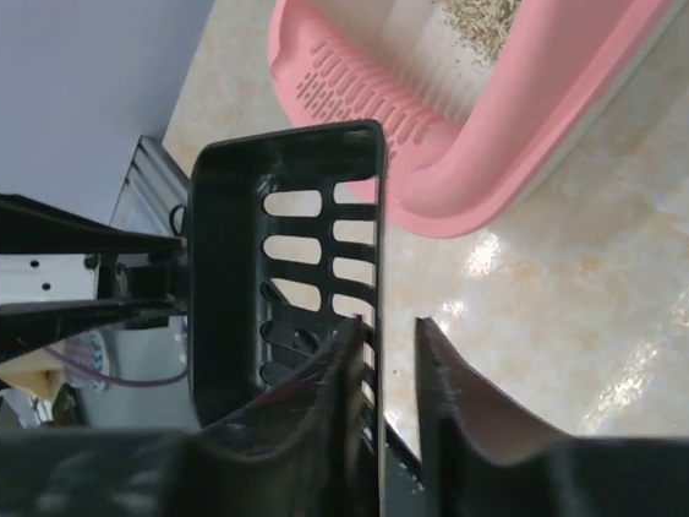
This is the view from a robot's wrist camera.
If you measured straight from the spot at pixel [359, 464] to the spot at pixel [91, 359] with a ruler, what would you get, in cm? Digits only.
82.7
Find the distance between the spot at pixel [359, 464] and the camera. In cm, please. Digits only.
12.3
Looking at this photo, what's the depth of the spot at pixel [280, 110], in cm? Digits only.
58.0
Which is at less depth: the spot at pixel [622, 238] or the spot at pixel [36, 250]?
spot at pixel [36, 250]
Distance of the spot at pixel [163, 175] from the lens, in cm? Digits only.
74.5
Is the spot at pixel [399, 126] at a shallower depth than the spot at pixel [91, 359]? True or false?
True.
